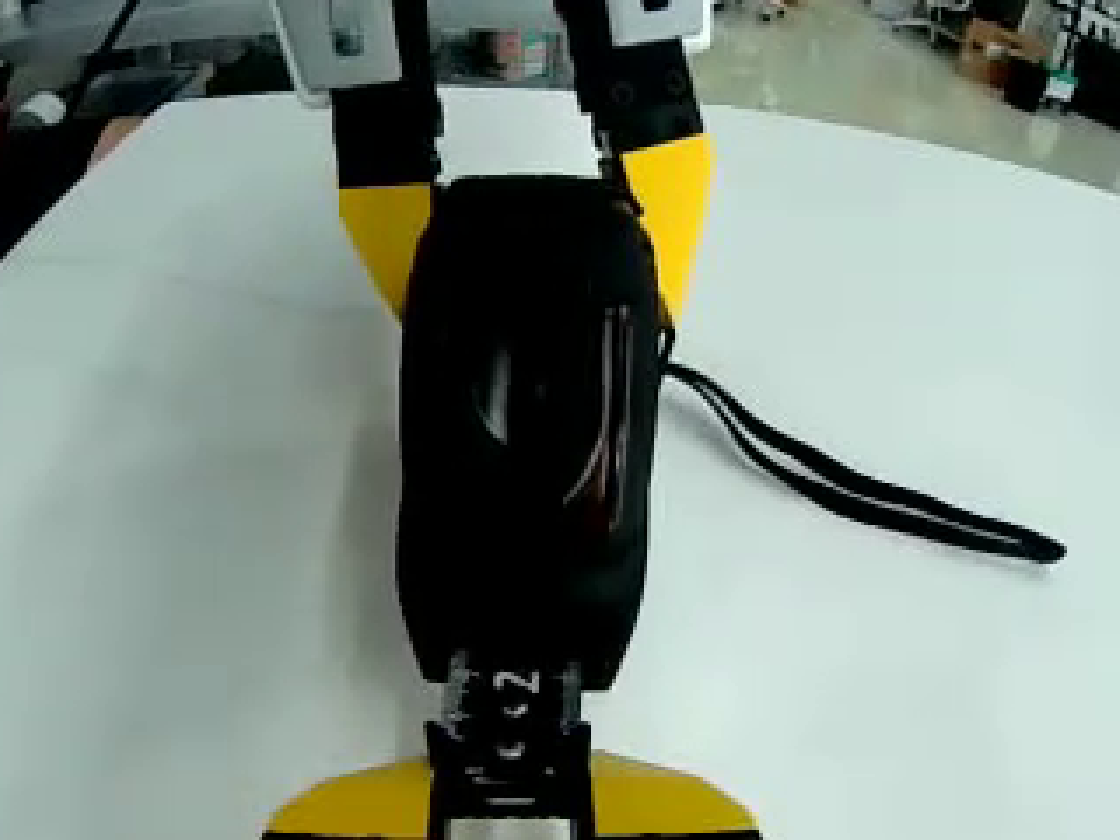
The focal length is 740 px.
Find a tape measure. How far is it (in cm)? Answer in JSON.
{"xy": [523, 425], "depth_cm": 11.2}
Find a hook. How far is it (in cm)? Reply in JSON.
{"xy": [509, 733], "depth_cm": 10.8}
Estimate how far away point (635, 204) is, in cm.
15.1
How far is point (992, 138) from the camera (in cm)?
269.0
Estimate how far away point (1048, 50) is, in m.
3.207
